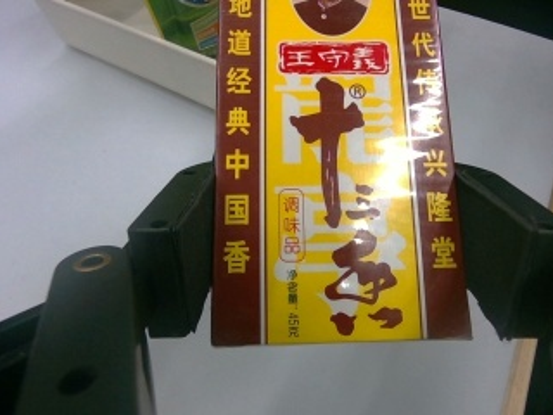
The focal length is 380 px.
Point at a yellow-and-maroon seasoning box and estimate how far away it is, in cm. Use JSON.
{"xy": [337, 270], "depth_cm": 8.0}
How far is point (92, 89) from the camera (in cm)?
26.9
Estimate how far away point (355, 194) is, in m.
0.084
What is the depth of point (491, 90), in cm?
28.2
